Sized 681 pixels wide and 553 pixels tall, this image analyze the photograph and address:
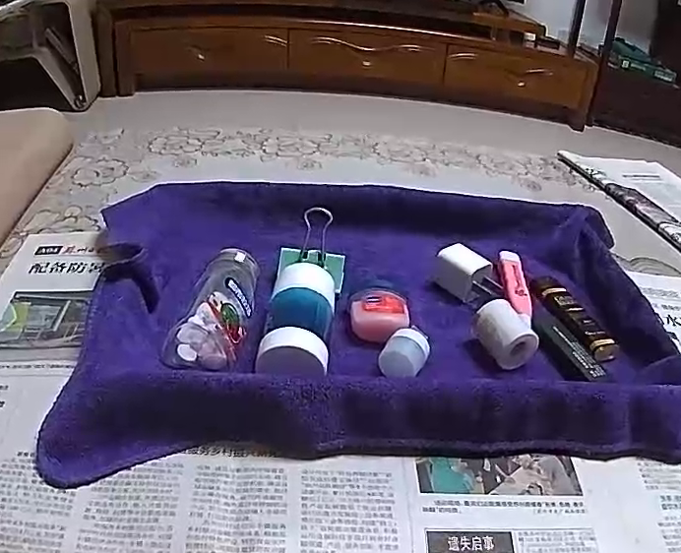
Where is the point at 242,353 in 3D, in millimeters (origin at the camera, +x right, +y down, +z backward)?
(-53, 42, -325)

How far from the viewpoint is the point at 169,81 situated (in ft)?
6.85

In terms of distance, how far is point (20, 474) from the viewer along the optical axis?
0.25 m

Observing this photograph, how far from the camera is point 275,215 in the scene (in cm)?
43.7

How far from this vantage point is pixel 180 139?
1.981 feet

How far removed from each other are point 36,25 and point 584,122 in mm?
2032

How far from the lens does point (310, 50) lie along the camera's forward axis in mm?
2041

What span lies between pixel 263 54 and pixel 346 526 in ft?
6.63

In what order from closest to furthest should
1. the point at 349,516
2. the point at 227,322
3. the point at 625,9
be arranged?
the point at 349,516, the point at 227,322, the point at 625,9

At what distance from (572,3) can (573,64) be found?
18.43 inches

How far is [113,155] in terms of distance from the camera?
22.18 inches

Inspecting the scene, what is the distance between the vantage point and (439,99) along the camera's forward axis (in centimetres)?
218.3

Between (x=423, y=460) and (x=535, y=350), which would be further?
(x=535, y=350)

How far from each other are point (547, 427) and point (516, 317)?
0.07 metres

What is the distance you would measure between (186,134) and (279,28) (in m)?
1.55

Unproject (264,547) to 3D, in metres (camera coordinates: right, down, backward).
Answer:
(-0.031, 0.112, -0.233)

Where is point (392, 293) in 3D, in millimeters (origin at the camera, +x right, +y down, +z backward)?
(30, 10, -356)

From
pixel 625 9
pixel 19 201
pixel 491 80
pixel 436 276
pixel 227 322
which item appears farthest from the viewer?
pixel 625 9

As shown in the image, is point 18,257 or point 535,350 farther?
point 18,257

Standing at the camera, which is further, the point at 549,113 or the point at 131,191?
the point at 549,113

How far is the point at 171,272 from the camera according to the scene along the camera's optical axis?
14.99 inches

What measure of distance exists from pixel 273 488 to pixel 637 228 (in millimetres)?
465

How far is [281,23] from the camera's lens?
6.503 feet
